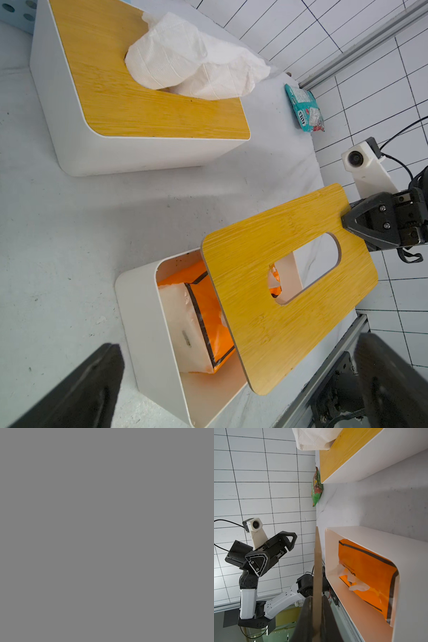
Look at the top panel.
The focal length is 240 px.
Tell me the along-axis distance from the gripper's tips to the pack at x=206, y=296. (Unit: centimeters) 11.2 cm
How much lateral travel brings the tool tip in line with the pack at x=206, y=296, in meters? left by 0.018 m
